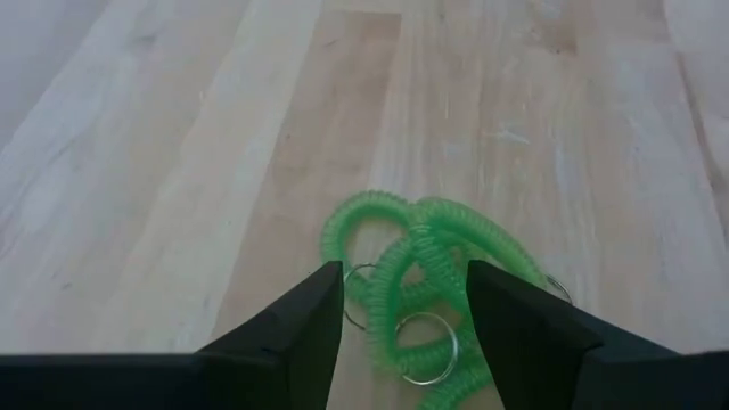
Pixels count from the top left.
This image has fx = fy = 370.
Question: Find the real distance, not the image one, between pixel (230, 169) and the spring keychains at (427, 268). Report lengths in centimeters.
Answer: Roughly 10.2 cm.

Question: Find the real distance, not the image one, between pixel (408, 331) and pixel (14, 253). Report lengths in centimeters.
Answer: Roughly 17.0 cm.

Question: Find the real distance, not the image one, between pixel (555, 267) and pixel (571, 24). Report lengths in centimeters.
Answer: Roughly 14.1 cm.

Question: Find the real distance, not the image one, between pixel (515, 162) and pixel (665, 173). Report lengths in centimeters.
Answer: Roughly 6.1 cm.

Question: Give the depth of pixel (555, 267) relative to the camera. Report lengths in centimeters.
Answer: Somewhere near 13.8 cm.

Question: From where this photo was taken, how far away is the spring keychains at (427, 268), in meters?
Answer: 0.125 m from the camera.

